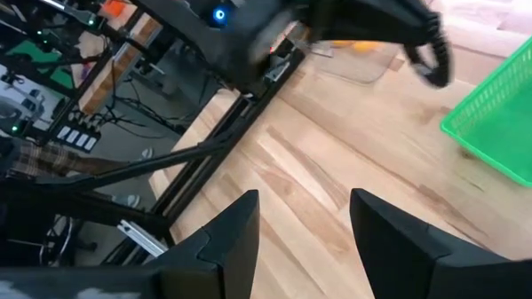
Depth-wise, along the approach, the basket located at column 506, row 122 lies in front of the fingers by 25 centimeters.
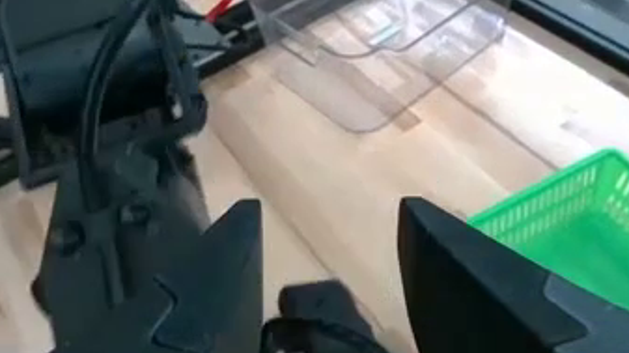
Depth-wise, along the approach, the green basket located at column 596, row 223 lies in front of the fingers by 32 centimeters.
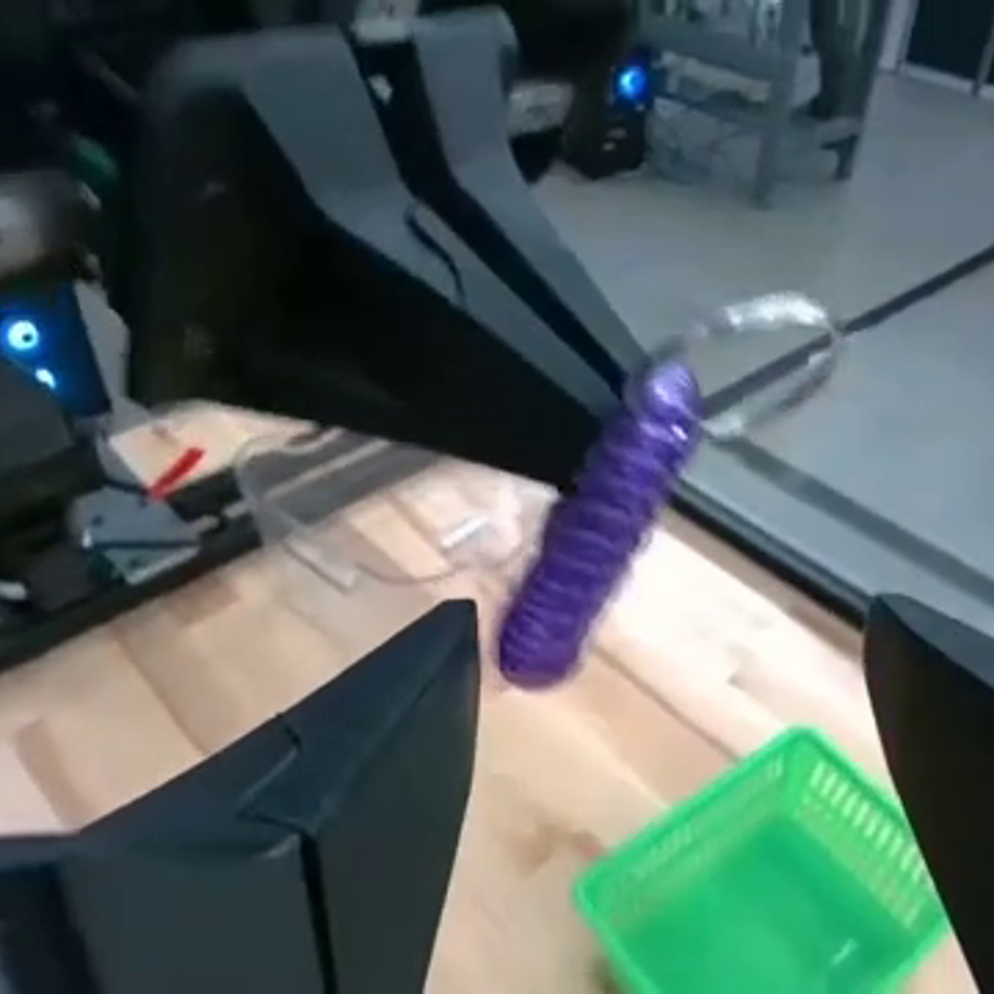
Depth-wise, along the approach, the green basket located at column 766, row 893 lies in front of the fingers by 25 centimeters.
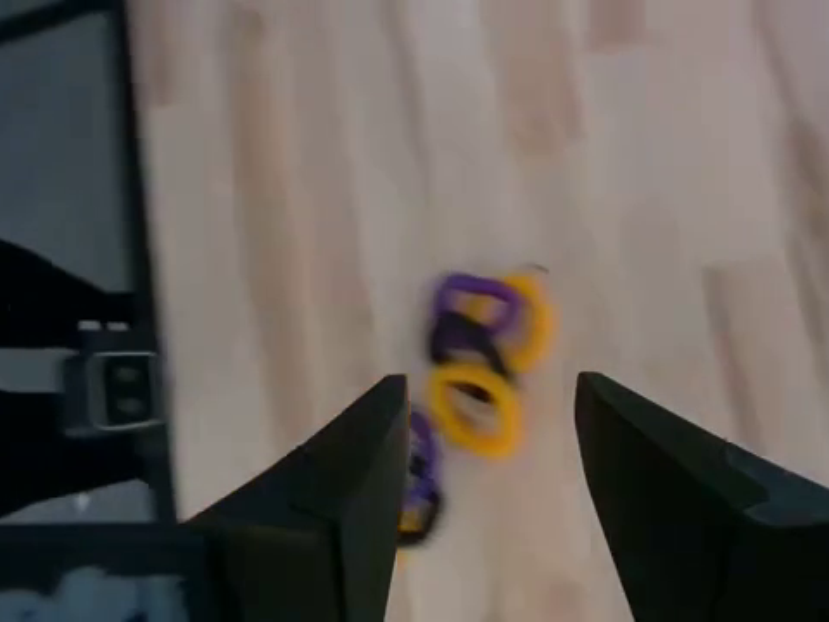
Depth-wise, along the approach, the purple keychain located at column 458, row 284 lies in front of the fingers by 19 centimeters.
